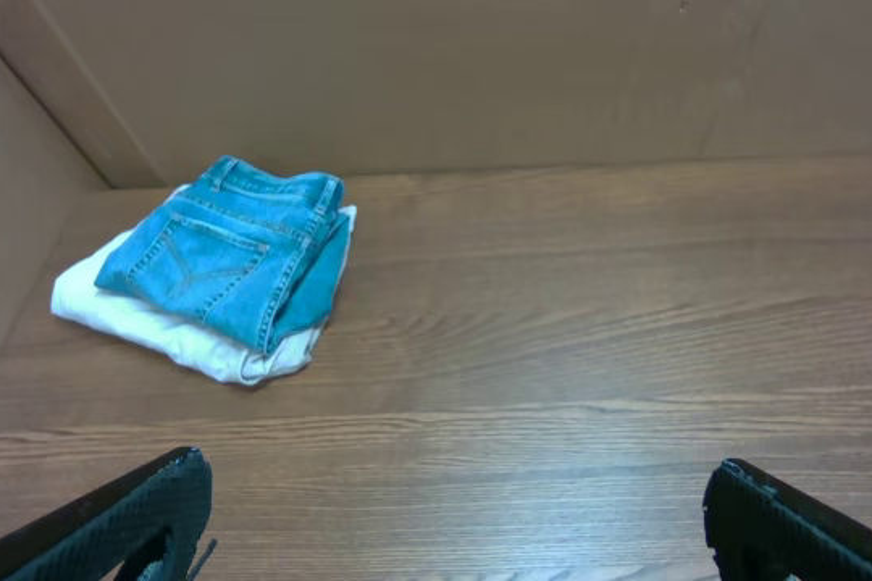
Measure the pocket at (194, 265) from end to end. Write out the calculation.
Real size: about 11.4 cm
Edge pixels: (162, 307), (222, 230)
Apparent size = sqrt((222 - 162)^2 + (307 - 230)^2) = 98 px
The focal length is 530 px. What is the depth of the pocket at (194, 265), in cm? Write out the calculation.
Depth = focal length * real size / apparent size = 530 * 11.4 / 98 = 61.7 cm
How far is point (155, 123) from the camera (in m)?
0.703
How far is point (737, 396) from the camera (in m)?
0.573
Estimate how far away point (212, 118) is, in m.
0.697
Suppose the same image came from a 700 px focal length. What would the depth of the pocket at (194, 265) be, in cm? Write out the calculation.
Depth = focal length * real size / apparent size = 700 * 11.4 / 98 = 81.4 cm
